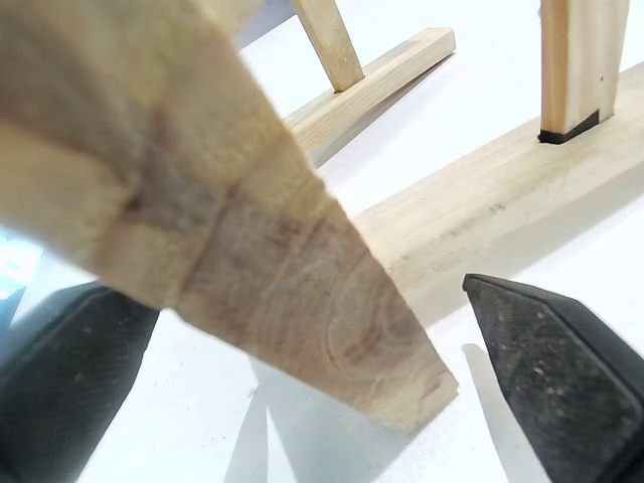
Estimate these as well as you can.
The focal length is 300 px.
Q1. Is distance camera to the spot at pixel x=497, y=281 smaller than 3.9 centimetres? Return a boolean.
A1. False

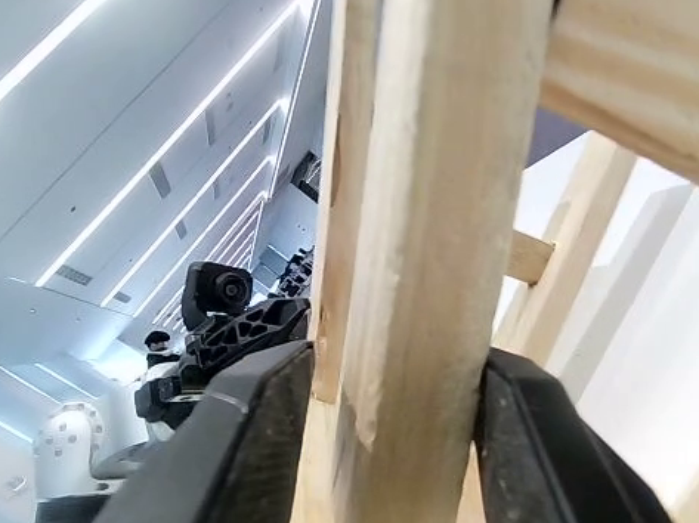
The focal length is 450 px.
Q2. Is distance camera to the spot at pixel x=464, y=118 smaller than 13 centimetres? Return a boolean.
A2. True

